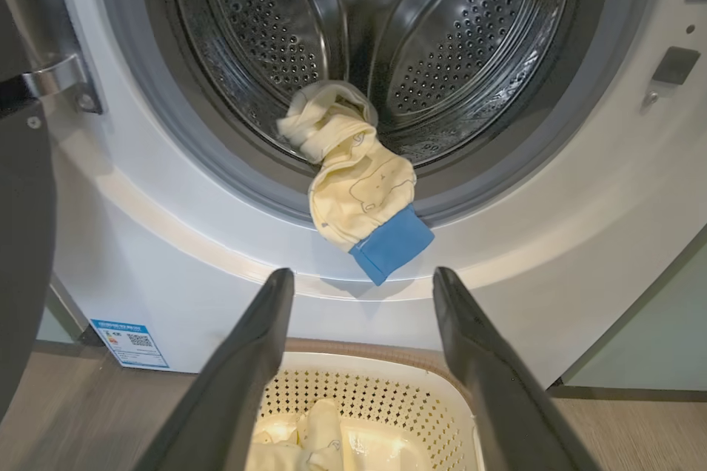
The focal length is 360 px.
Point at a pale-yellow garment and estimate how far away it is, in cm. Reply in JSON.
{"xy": [357, 187], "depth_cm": 31.5}
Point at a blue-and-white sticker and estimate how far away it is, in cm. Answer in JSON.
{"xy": [130, 343], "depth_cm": 46.8}
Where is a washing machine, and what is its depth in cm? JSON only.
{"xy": [189, 276], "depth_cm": 36.5}
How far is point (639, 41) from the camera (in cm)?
22.1
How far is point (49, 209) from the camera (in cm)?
24.7
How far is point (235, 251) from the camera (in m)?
0.36
